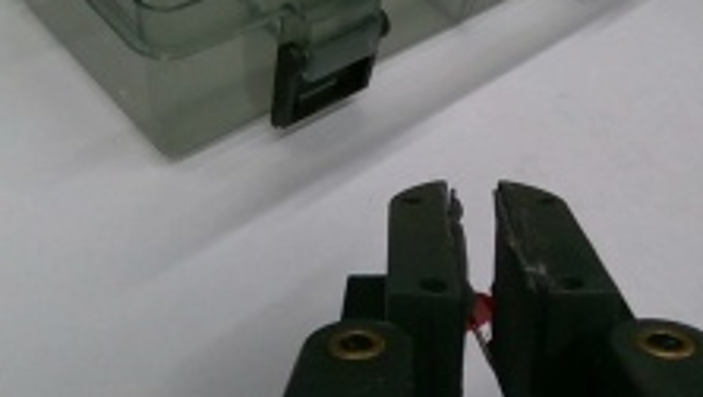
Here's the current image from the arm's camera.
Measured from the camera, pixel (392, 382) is 6.6 cm away.
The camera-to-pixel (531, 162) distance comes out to 17.3 cm.
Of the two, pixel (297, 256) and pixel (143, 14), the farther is pixel (297, 256).
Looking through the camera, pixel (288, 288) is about 14.1 cm away.
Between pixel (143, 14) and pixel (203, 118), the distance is 3.2 cm.
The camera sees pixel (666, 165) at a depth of 18.1 cm.
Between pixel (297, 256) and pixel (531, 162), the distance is 6.7 cm.
